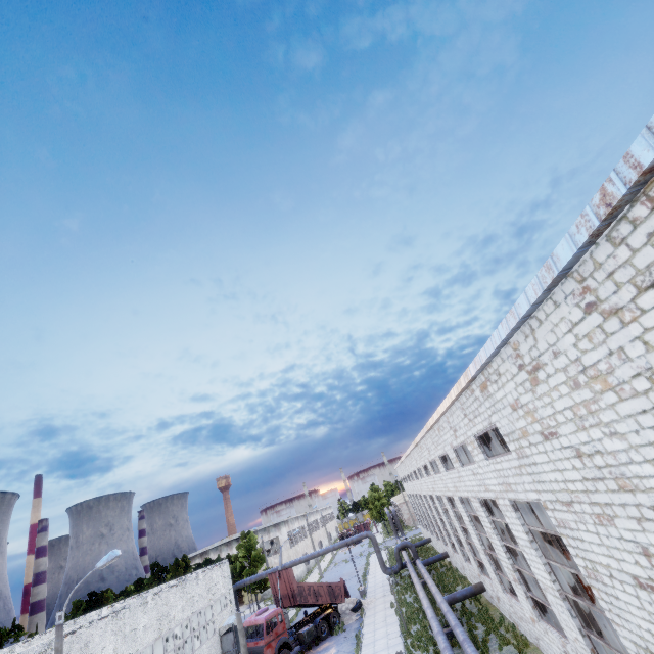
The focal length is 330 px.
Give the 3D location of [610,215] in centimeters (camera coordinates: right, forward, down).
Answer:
(403, 464, -159)

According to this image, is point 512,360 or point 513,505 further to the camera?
point 513,505

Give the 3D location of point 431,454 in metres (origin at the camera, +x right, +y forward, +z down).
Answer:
(7.63, 23.81, 9.26)

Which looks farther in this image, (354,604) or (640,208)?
(354,604)

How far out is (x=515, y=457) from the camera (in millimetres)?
10812

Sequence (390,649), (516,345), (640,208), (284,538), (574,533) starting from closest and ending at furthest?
(640,208) → (516,345) → (574,533) → (390,649) → (284,538)

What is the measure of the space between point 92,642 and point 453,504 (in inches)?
969

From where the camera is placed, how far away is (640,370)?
5.31m

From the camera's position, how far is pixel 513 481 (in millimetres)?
11672

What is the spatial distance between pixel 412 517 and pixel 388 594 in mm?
36948

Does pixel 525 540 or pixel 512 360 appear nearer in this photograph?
pixel 512 360

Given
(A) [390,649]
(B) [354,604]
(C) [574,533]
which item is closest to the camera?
(C) [574,533]

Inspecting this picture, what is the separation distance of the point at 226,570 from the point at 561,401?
41844mm

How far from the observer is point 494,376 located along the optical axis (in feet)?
33.6

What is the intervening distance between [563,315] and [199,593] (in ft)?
126

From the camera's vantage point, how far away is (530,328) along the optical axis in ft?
25.0

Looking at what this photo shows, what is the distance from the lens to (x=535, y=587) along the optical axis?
15406 millimetres

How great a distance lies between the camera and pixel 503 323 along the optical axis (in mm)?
8242

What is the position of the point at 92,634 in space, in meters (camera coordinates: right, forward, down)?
(-13.91, 19.39, 18.21)

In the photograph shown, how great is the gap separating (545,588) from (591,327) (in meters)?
12.3

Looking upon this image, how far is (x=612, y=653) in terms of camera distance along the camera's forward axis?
1100 centimetres

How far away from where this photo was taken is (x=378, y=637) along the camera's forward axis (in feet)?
78.5

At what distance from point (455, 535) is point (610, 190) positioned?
30.6 meters
